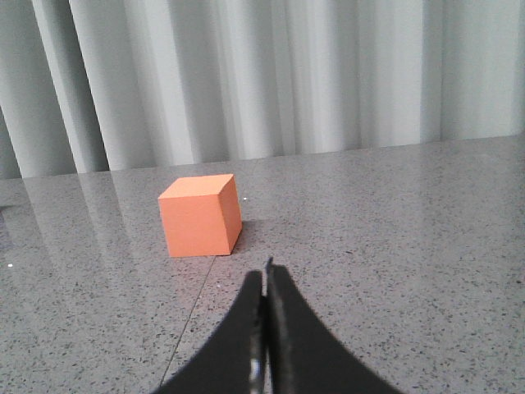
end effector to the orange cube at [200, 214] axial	243 mm
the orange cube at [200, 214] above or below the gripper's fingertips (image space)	Above
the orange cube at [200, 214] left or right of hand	Left
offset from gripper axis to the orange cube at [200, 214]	60 mm to the left, 84 mm down
